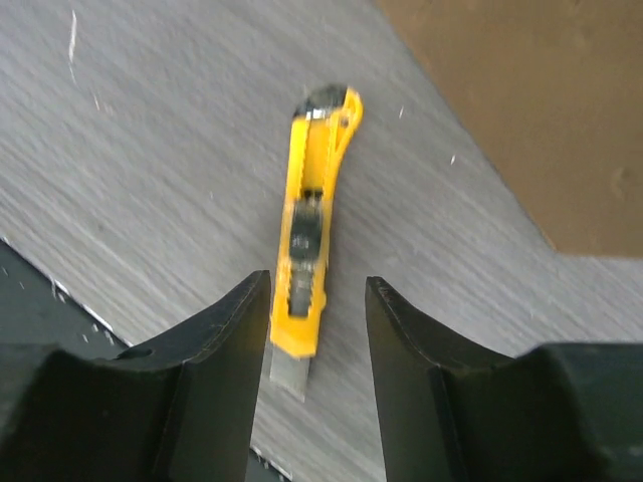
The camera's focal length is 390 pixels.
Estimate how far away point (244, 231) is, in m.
0.193
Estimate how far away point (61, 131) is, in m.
0.195
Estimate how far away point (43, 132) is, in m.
0.195
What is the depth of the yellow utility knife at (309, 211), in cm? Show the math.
Actual size ≈ 14.6 cm
Edge pixels: (276, 382), (334, 84)
Size in pixels = √((334 − 276)² + (382 − 84)²) = 304 px
Distance from the camera = focal length × actual size / size in pixels = 390 × 14.6 / 304 = 18.7 cm
